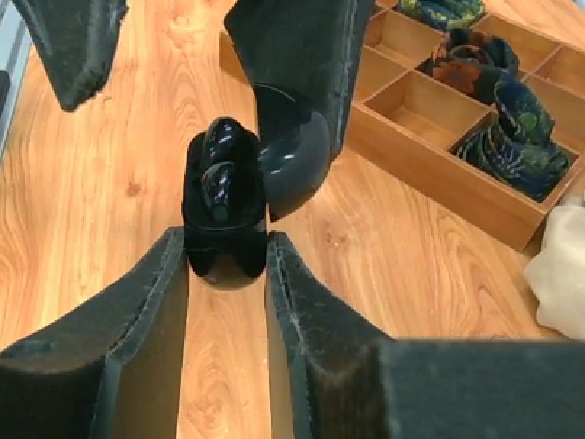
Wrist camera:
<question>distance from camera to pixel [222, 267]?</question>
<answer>13.5 cm</answer>
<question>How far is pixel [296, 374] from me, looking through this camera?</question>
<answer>6.7 cm</answer>
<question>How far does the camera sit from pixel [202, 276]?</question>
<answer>13.8 cm</answer>
